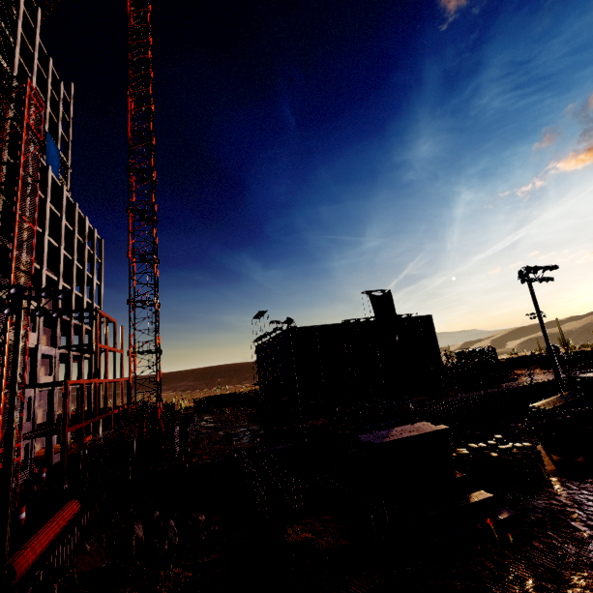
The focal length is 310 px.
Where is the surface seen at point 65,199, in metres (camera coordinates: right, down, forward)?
(-28.72, -12.03, 37.84)

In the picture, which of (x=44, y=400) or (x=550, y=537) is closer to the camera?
(x=550, y=537)

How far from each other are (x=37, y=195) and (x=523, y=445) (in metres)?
37.7

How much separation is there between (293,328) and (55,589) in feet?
77.9

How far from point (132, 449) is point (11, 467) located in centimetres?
1697

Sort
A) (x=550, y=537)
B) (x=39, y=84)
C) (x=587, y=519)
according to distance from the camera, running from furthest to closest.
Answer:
(x=39, y=84)
(x=587, y=519)
(x=550, y=537)

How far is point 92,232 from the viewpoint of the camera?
4857cm

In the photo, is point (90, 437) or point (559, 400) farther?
point (90, 437)

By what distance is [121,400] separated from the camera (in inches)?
1757

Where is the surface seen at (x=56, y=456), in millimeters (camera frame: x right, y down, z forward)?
(-25384, 16820, 32631)

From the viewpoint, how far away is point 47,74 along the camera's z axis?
44.5 meters

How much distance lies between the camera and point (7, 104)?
26.1 meters

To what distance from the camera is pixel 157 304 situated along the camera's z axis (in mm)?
32272

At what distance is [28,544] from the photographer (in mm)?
13519

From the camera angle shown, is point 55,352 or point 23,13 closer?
point 55,352

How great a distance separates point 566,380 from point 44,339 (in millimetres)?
52411

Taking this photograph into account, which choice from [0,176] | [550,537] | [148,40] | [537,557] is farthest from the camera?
[148,40]

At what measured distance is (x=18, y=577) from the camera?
11985mm

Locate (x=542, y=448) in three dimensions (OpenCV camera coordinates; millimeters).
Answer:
(14802, 9146, 19015)

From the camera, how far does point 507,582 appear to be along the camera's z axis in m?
9.04

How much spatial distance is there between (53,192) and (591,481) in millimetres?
54679

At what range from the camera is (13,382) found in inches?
481

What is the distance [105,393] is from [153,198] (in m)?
24.0
